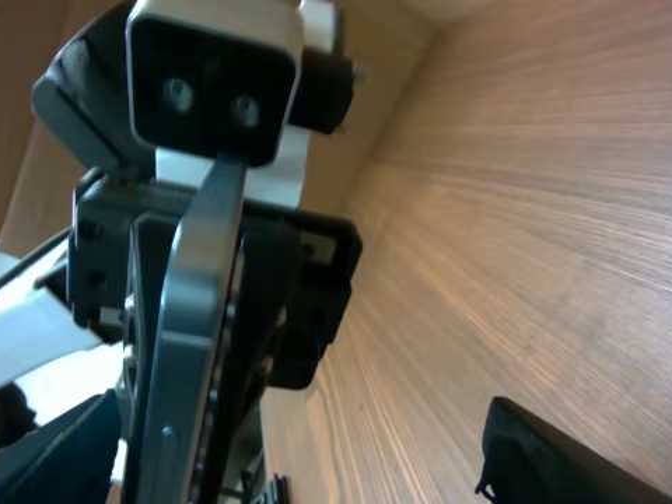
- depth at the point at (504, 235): 0.446 m.
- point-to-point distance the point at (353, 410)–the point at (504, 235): 0.274 m.
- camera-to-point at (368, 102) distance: 0.881 m.
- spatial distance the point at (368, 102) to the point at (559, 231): 0.575 m.
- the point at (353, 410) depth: 0.555 m.
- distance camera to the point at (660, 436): 0.262 m.
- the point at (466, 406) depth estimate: 0.396 m.
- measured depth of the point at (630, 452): 0.270 m.
